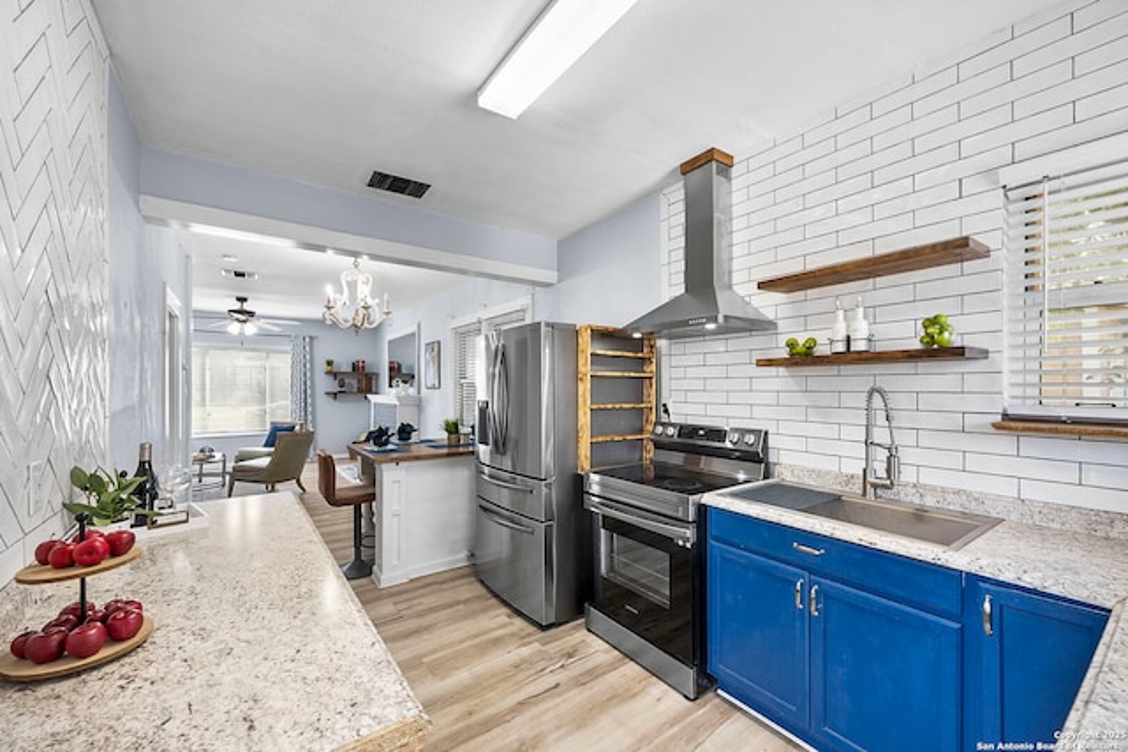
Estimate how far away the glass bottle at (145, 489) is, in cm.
179.0
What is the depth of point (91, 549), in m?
0.914
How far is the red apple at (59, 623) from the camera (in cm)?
87.1
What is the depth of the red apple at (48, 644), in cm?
81.2
